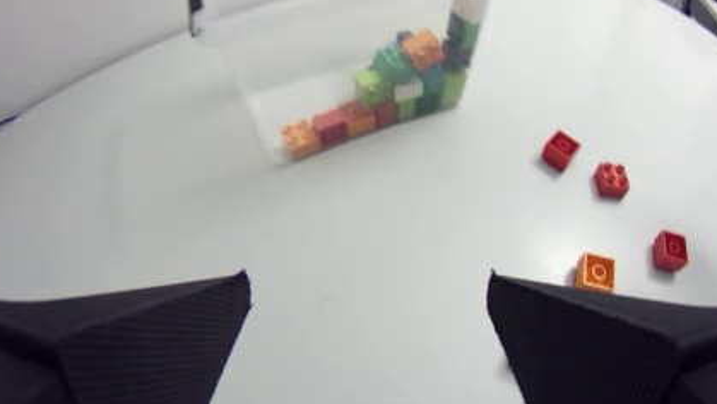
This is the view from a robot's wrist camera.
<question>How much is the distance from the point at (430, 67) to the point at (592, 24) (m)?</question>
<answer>0.44</answer>
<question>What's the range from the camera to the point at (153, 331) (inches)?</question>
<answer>3</answer>
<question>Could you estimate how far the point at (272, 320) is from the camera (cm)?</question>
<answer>30</answer>
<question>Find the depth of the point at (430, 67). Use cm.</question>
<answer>37</answer>
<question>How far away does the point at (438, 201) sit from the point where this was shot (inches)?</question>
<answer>14</answer>
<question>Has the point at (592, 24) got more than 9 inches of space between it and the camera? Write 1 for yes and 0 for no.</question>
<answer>1</answer>
